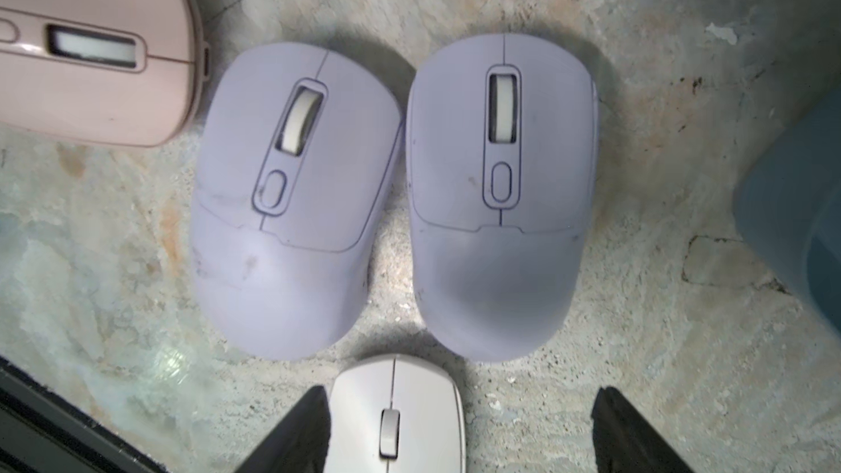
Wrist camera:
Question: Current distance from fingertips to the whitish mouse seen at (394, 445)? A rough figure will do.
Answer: 0.07 m

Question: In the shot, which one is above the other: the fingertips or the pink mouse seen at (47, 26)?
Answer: the pink mouse seen at (47, 26)

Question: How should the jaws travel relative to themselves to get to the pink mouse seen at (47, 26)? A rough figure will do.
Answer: left by 0.11 m / up by 0.08 m / forward by 0.05 m

